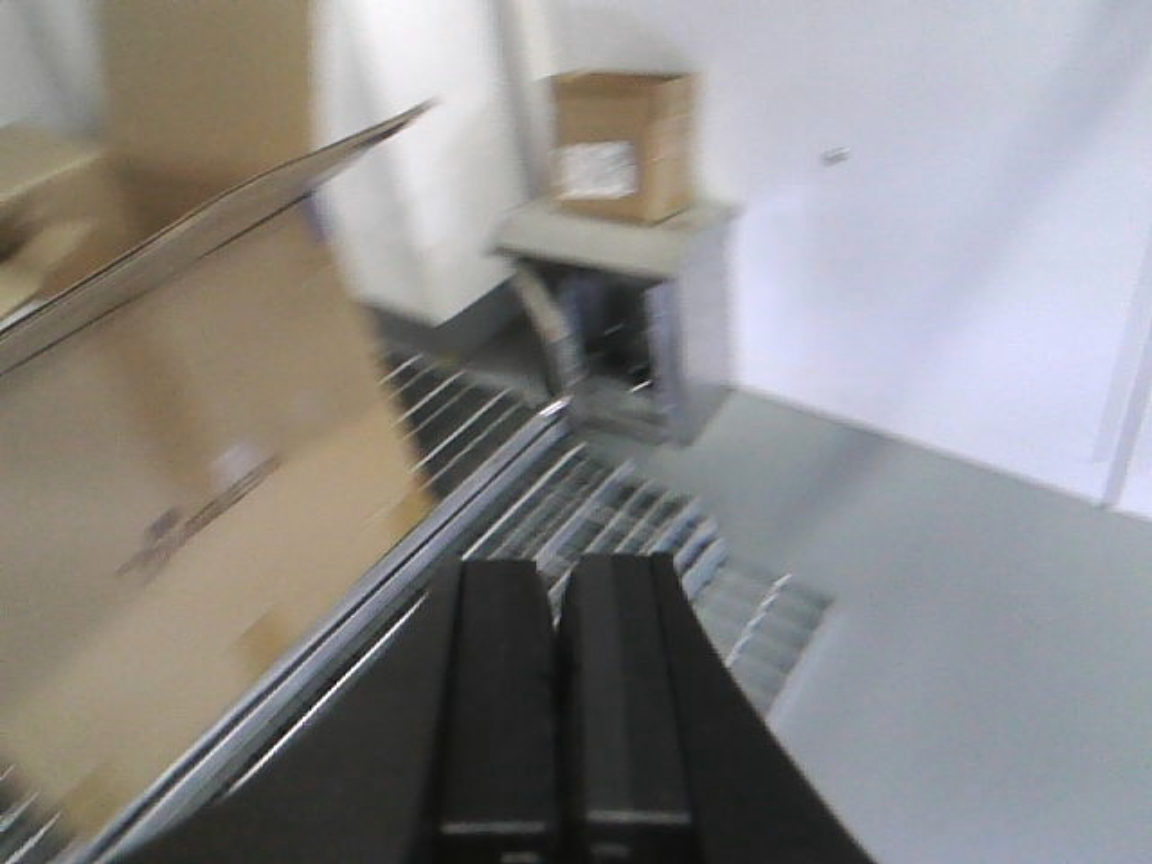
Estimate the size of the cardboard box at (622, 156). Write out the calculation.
Real span ~ 21.6 cm
Edges: (622, 74), (622, 218)
Span in the image = 218 - 74 = 144 px
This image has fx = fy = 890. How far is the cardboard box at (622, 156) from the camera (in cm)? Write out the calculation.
Depth = focal length * real span / span in the image = 890 * 21.6 / 144 = 133.5 cm
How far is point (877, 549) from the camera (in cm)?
125.0
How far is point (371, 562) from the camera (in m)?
1.061
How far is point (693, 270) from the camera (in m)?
1.360
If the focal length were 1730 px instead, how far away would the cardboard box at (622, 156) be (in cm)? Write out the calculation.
Depth = focal length * real span / span in the image = 1730 * 21.6 / 144 = 259.5 cm
